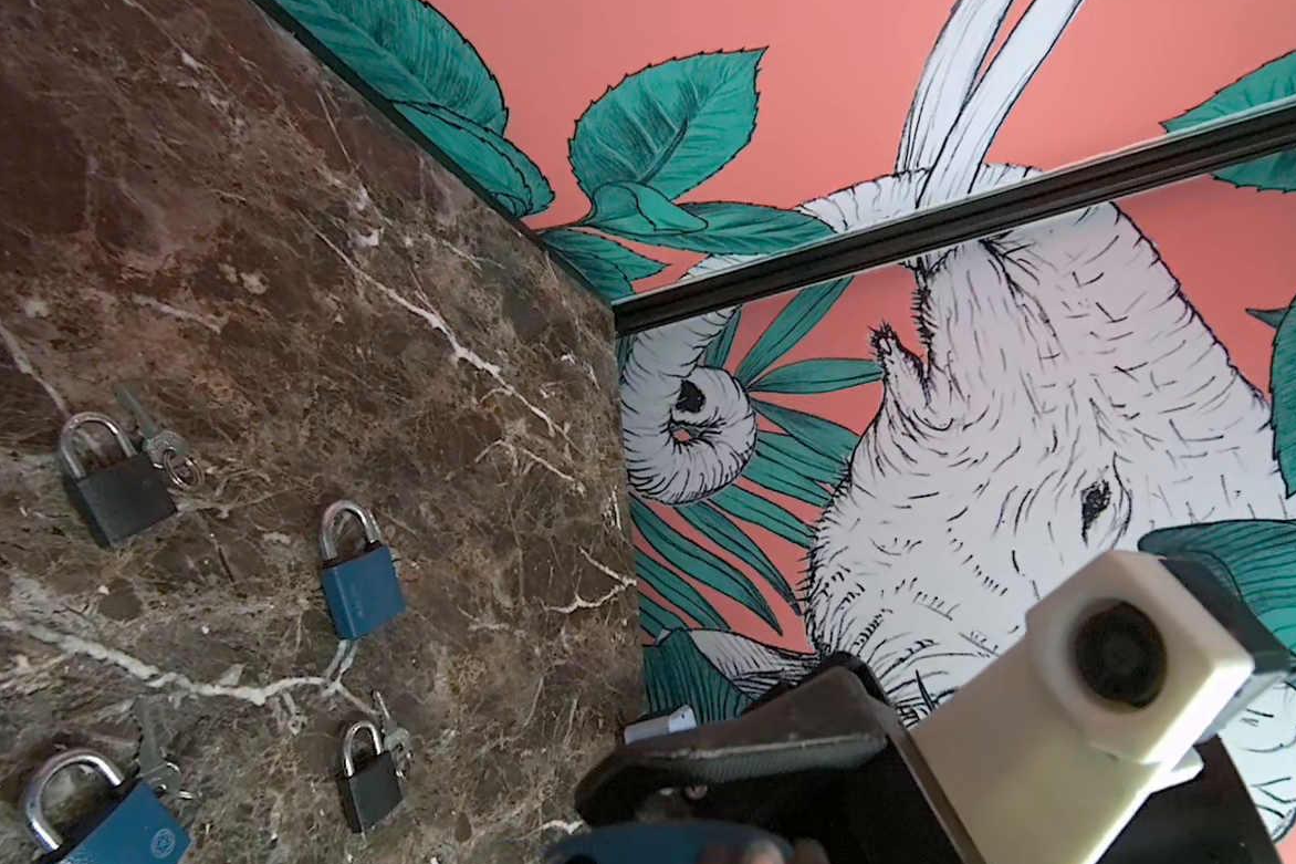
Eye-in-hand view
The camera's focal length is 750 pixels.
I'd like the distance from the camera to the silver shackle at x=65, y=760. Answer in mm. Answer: 278 mm.
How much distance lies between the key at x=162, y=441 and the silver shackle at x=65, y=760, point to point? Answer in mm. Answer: 128 mm.
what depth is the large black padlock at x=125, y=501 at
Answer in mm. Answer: 313 mm.
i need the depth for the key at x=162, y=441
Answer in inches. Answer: 13.3 in.
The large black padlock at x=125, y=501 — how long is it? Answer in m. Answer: 0.053 m.
